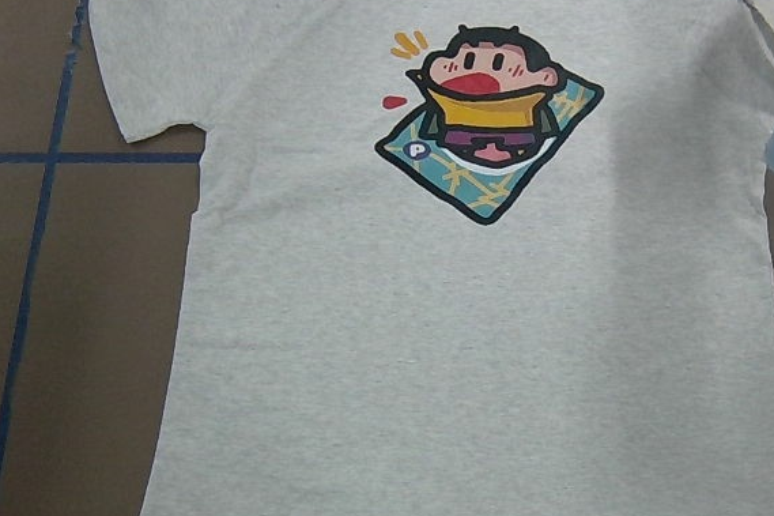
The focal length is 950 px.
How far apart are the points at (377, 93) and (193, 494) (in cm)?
40.7
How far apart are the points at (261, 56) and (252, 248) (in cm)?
20.1
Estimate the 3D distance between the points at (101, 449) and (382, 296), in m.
0.268
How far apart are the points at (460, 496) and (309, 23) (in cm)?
48.4
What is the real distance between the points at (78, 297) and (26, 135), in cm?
17.6
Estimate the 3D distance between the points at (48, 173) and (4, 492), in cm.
29.2
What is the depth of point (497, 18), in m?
0.953
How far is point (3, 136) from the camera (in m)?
0.898
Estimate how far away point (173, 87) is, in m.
0.921
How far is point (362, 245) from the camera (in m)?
0.865
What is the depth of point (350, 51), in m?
0.935
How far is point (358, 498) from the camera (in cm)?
78.5
